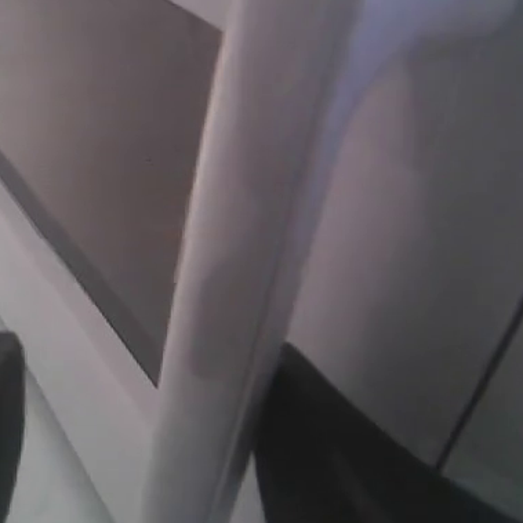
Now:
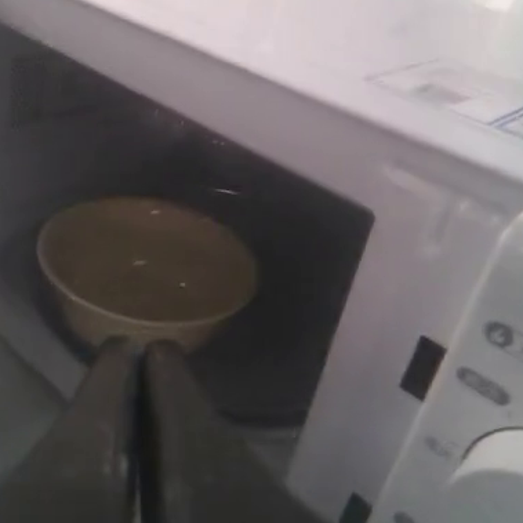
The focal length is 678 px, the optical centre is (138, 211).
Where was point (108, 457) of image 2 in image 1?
on the gripper
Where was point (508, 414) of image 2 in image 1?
out of view
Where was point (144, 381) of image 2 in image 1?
on the gripper
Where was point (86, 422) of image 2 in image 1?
on the gripper
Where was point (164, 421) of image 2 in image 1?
on the gripper
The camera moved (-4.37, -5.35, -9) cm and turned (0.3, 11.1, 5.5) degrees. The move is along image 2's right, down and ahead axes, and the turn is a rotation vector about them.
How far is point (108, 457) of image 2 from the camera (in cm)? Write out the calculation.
In image 1: it moves with the camera, so can't triangulate
Estimated depth ≈ 8.0 cm
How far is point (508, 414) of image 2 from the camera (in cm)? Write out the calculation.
In image 1: out of view, so can't triangulate
Estimated depth ≈ 17.0 cm
